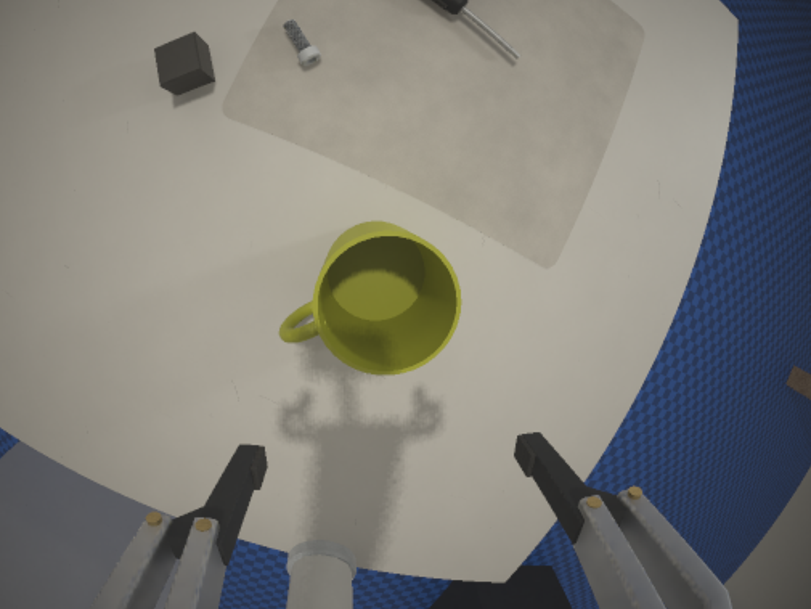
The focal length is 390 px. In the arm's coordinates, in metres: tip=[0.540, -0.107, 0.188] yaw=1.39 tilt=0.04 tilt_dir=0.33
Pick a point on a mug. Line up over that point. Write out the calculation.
Mug: pixel (381, 301)
Where the gripper would land: (366, 297)
Error right in the image ≈ 0.013 m
Error up in the image ≈ -0.004 m
Image right, in the arm's axes = (cos(yaw), sin(yaw)) = (cos(1.39), sin(1.39)) = (0.180, 0.984)
Image up, in the arm's axes = (-sin(yaw), cos(yaw)) = (-0.984, 0.180)
Move = error right × image right + error up × image up = 0.013 × (0.180, 0.984) + (-0.004) × (-0.984, 0.180) = (0.006, 0.012) m
Target = tip + move = (0.540, -0.107) + (0.006, 0.012) = (0.546, -0.095) m
Length of the move = √(0.006² + 0.012²) = 0.013 m
Lined up before moving (within 0.02 m)? 0.013 < 0.02, so yes
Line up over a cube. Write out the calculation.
Cube: pixel (183, 65)
Where the gripper would land: (366, 297)
Error right in the image ≈ -0.143 m
Error up in the image ≈ 0.210 m
Image right, in the arm's axes = (cos(yaw), sin(yaw)) = (cos(1.39), sin(1.39)) = (0.180, 0.984)
Image up, in the arm's axes = (-sin(yaw), cos(yaw)) = (-0.984, 0.180)
Move = error right × image right + error up × image up = -0.143 × (0.180, 0.984) + 0.210 × (-0.984, 0.180) = (-0.232, -0.103) m
Target = tip + move = (0.540, -0.107) + (-0.232, -0.103) = (0.308, -0.210) m
Length of the move = √((-0.232)² + (-0.103)²) = 0.254 m
Lined up before moving (within 0.02 m)? 0.254 ≥ 0.02, so no
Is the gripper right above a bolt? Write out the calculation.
Bolt: pixel (302, 44)
Where the gripper would land: (366, 297)
Error right in the image ≈ -0.048 m
Error up in the image ≈ 0.223 m
Image right, in the arm's axes = (cos(yaw), sin(yaw)) = (cos(1.39), sin(1.39)) = (0.180, 0.984)
Image up, in the arm's axes = (-sin(yaw), cos(yaw)) = (-0.984, 0.180)
Move = error right × image right + error up × image up = -0.048 × (0.180, 0.984) + 0.223 × (-0.984, 0.180) = (-0.228, -0.007) m
Target = tip + move = (0.540, -0.107) + (-0.228, -0.007) = (0.312, -0.114) m
Length of the move = √((-0.228)² + (-0.007)²) = 0.228 m
Lined up (within 0.02 m)? 0.228 ≥ 0.02, so no
